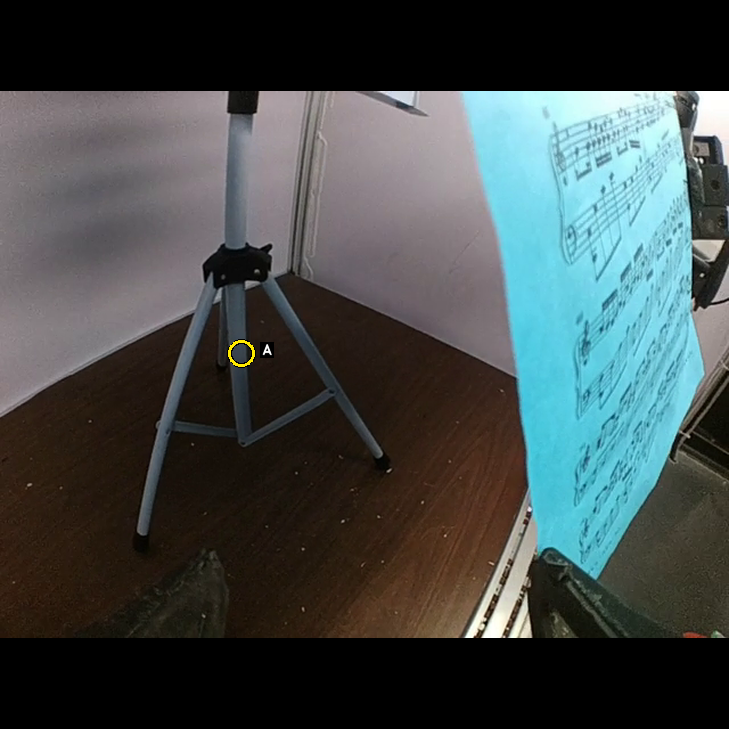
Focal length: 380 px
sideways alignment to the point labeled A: 0.142 metres to the left
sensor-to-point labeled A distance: 0.379 metres
